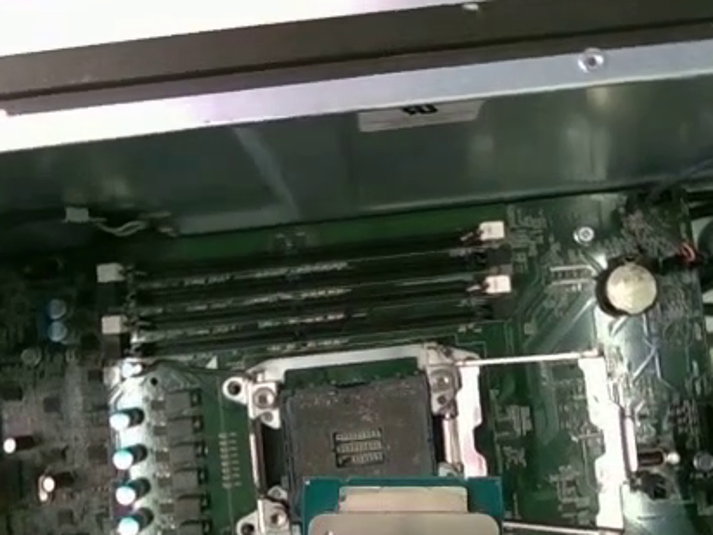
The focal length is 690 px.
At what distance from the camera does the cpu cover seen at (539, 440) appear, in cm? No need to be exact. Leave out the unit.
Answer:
27
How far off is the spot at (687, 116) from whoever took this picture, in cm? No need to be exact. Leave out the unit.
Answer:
19
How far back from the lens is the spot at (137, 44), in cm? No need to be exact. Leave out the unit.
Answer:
13
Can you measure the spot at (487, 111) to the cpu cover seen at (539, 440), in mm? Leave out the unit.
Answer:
148
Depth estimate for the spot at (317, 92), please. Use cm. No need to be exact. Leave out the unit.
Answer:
13
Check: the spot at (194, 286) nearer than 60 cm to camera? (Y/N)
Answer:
Y
